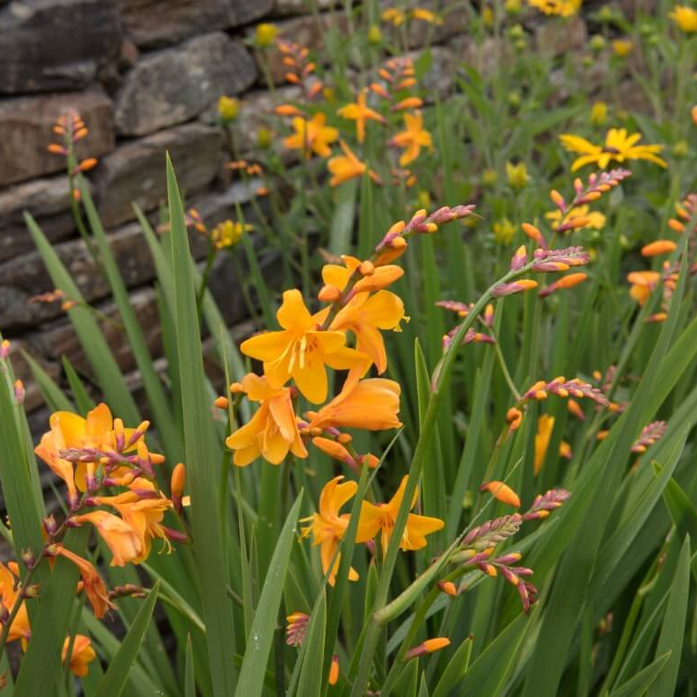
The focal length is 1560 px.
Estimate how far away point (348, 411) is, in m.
0.83
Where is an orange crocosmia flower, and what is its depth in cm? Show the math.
Location: (302, 350)
Edges: (257, 335), (359, 367)
Apparent span = √((359 − 257)² + (367 − 335)²) = 107 px
Physical span ≈ 5.7 cm
Distance = focal length × physical span ÷ apparent span = 1560 × 5.7 ÷ 107 = 83.1 cm
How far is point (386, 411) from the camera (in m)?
0.82
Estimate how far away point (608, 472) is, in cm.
96.3
